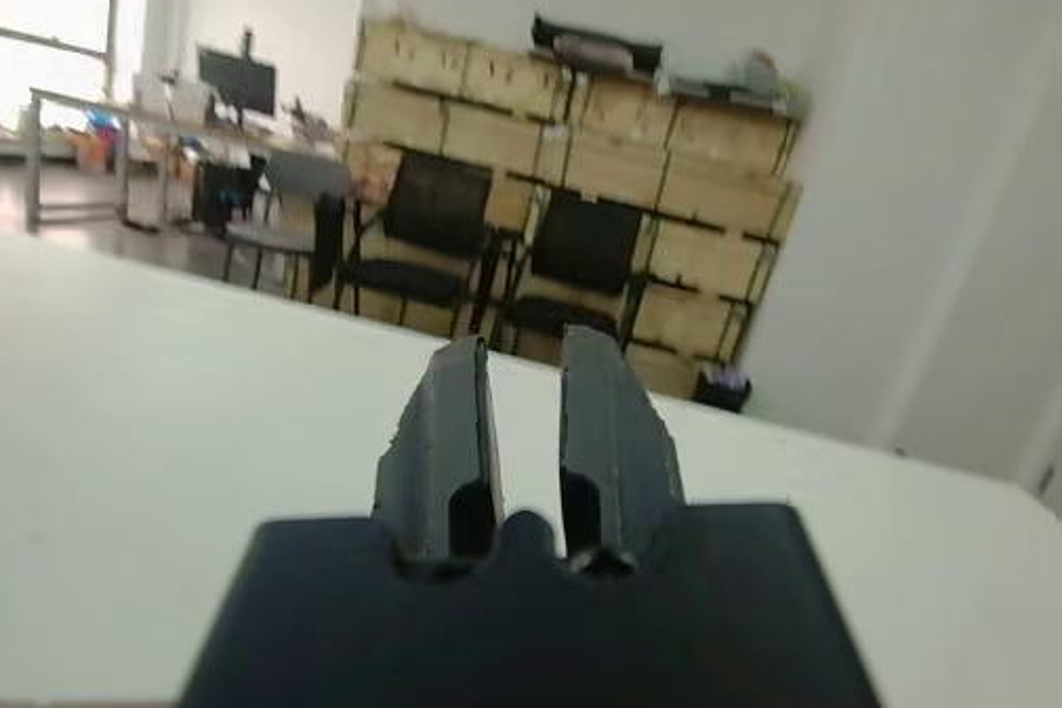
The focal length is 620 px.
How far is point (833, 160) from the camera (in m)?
2.660
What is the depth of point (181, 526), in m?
0.304
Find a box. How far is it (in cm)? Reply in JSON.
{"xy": [398, 53], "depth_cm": 329.4}
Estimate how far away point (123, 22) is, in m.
4.351
